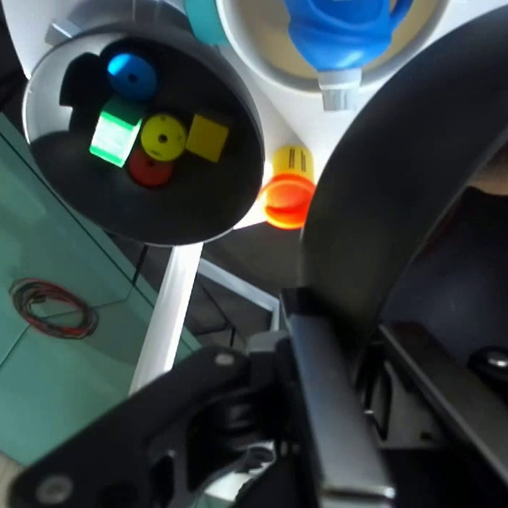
Does the yellow block or the black bowl sit farther from the camera? Reply in plain English.
The yellow block is farther.

For this image, determine the depth of the blue bottle. Reply in plain English.
Looks like 26.8 cm.

Set the gripper width for the yellow block: how wide is it? Reply in plain English.
2.8 cm, roughly.

